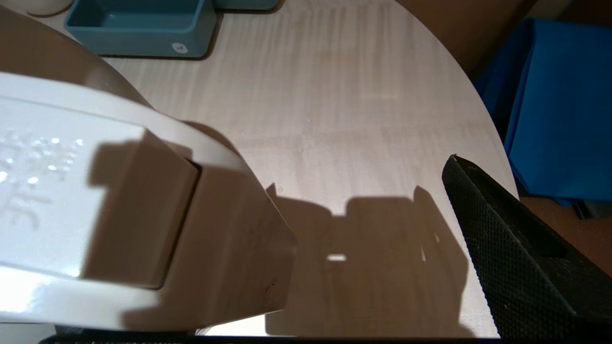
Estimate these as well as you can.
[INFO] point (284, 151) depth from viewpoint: 22.9cm
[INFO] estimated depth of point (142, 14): 29.4cm
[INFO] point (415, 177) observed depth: 21.2cm
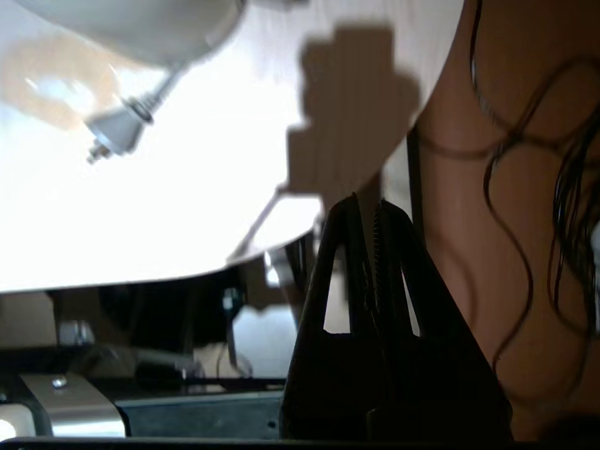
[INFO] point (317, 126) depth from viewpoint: 35.2cm
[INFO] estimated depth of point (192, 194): 37.3cm
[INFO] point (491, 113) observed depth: 61.7cm
